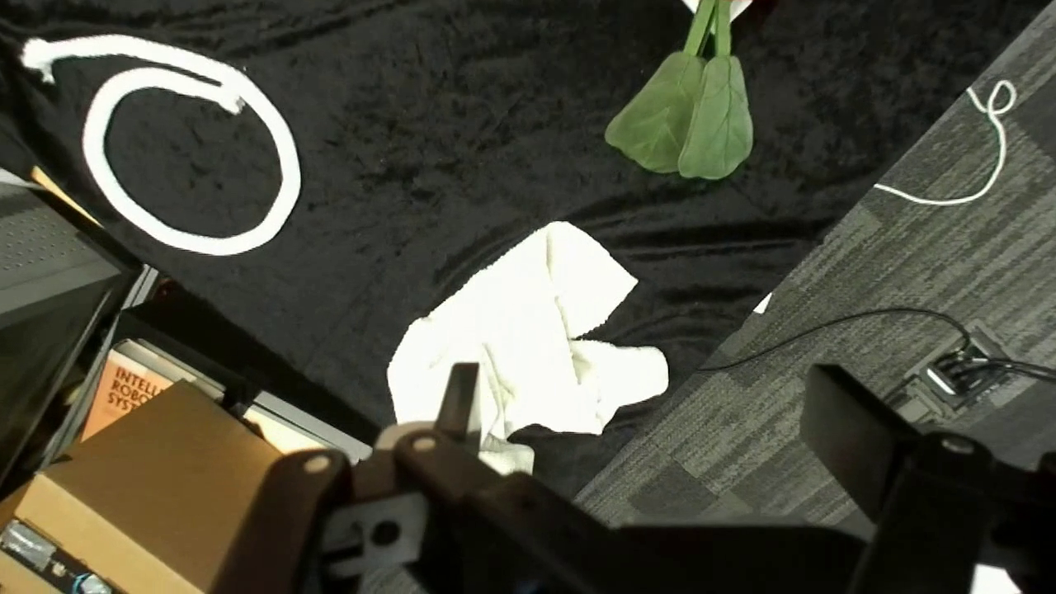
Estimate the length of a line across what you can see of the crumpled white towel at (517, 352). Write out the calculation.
True size ≈ 16.2 cm
Opposite edges: (469, 279), (570, 432)
Apparent size = √((570 − 469)² + (432 − 279)²) = 183 px
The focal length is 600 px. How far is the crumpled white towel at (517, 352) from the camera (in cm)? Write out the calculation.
Distance = focal length × true size ÷ apparent size = 600 × 16.2 ÷ 183 = 53.1 cm
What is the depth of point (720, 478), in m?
1.531
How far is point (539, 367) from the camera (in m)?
0.517
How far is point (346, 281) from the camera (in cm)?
52.1
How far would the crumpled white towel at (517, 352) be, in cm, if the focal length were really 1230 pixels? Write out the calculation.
Distance = focal length × true size ÷ apparent size = 1230 × 16.2 ÷ 183 = 108.9 cm
